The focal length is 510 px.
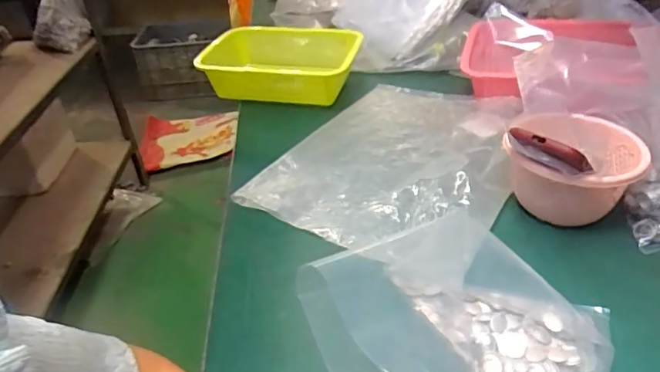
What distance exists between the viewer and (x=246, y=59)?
101.6 cm

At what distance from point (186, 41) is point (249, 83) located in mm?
2050

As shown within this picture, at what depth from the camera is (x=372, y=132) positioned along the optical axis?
31.19 inches

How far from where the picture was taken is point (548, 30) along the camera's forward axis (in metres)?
0.887

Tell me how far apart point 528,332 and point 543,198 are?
0.186m

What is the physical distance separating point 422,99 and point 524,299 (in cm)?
45.9

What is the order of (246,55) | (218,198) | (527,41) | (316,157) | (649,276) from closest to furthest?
(649,276), (316,157), (527,41), (246,55), (218,198)

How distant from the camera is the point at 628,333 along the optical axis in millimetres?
471

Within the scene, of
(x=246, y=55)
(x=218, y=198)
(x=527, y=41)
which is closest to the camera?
(x=527, y=41)

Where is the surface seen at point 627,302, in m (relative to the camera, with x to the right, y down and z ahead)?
(0.292, 0.115, 0.497)

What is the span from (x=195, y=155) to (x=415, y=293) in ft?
5.783

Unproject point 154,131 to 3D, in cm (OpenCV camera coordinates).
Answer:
(-86.3, -26.7, 248.9)

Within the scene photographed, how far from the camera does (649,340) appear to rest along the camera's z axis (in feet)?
1.525

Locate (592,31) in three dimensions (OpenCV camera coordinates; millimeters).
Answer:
(444, -261, 856)

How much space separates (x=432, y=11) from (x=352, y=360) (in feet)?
2.541

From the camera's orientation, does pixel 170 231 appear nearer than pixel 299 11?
No

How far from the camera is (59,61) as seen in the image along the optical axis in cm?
151.5

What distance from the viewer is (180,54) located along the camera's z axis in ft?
9.053

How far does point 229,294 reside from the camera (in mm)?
534

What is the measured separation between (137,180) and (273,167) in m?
1.463

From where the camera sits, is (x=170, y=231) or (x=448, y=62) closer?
(x=448, y=62)

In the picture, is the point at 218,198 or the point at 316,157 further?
the point at 218,198

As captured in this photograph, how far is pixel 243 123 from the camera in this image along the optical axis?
2.730ft
